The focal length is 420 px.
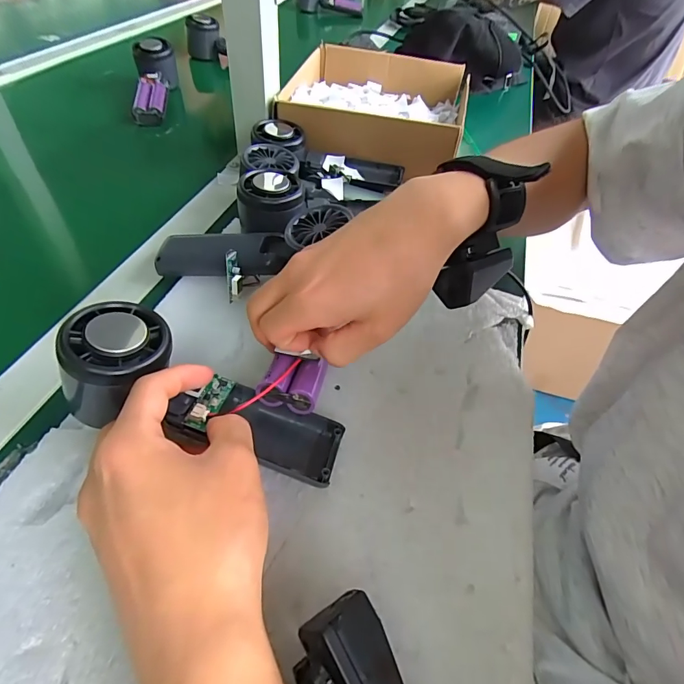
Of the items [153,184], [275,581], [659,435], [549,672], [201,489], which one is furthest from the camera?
[153,184]

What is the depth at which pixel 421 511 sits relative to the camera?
24.4 centimetres

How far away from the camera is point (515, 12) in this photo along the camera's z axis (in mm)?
1091

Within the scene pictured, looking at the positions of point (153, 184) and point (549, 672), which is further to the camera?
point (153, 184)

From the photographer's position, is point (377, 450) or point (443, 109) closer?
point (377, 450)

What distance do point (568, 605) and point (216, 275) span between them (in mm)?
342

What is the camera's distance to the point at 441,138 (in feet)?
1.384

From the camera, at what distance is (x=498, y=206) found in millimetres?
251

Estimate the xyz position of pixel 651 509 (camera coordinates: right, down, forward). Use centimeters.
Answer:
(17.2, 9.2, 24.3)

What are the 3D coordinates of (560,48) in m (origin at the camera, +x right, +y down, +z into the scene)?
(0.560, -0.755, 1.038)

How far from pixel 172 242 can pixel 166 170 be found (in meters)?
0.462

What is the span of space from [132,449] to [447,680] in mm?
170

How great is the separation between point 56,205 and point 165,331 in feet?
2.165

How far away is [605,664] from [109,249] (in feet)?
2.954

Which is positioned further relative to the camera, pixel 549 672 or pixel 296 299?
pixel 549 672

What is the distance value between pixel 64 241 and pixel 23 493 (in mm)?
689

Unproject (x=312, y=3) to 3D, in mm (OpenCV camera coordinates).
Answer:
(-75, -838, 981)

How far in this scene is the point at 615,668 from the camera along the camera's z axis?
27.1cm

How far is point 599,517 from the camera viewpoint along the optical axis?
262 millimetres

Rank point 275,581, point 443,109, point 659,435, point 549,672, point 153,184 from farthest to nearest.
point 153,184
point 443,109
point 549,672
point 659,435
point 275,581

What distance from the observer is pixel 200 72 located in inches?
27.71

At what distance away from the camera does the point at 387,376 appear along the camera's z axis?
0.985ft

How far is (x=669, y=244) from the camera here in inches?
12.45
